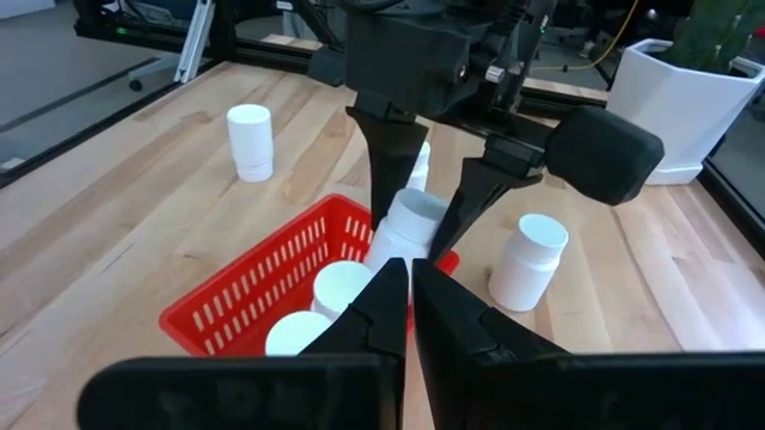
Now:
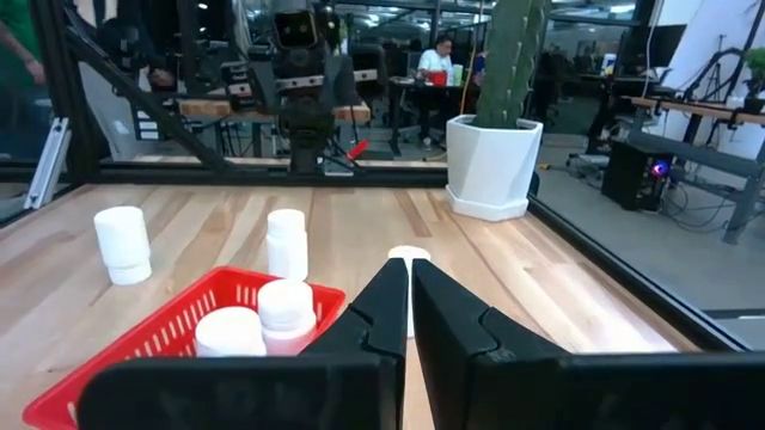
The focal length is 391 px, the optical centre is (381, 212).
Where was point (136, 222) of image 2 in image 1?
[263, 123]
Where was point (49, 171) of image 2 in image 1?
[195, 45]
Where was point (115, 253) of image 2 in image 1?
[242, 152]
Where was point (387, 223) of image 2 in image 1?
hidden
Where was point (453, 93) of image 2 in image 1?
out of view
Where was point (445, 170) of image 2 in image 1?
[602, 104]
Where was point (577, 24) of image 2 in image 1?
out of view
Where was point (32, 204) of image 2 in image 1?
[181, 78]
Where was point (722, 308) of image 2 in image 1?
out of view
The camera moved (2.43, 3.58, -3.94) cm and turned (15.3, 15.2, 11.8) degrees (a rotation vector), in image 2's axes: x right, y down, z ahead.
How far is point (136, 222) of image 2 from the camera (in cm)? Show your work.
Match in image 1: (263, 123)
Lens distortion: small
Without the rotation = (263, 123) rotated by (-15.3, -15.2, -11.8) degrees = (133, 265)
Parallax in y = 265 - 222 = 43 px
Pixels from centre = 265 - 212 = 53 px
Depth = (focal length * move down - pixels from centre * move ahead) / parallax = (391 * 3.58 - 53 * (-3.94)) / 43 = (1399.78 - (-208.82)) / 43 = 1608.6 / 43 = 37.4 cm
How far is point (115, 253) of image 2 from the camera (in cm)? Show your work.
Match in image 1: (242, 152)
Lens distortion: small
Without the rotation = (242, 152) rotated by (-15.3, -15.2, -11.8) degrees = (109, 302)
Parallax in y = 302 - 253 = 49 px
Pixels from centre = 302 - 212 = 90 px
Depth = (focal length * move down - pixels from centre * move ahead) / parallax = (391 * 3.58 - 90 * (-3.94)) / 49 = (1399.78 - (-354.6)) / 49 = 1754.38 / 49 = 35.8 cm
